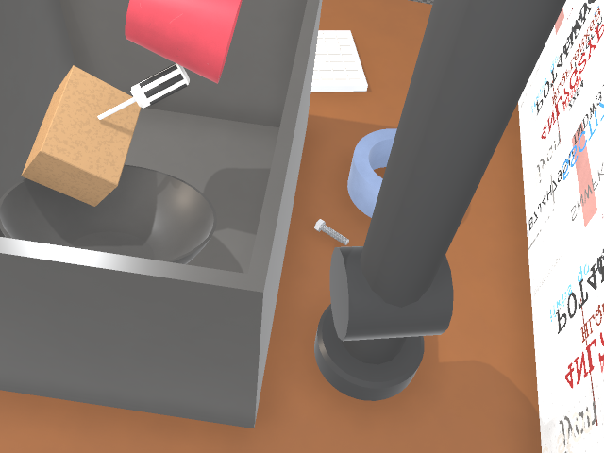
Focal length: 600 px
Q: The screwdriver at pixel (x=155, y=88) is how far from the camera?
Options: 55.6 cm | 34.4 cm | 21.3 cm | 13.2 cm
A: 55.6 cm
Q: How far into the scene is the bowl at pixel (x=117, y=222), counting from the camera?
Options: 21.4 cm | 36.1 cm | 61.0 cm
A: 61.0 cm
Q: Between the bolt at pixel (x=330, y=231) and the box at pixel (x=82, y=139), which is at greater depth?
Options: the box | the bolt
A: the bolt
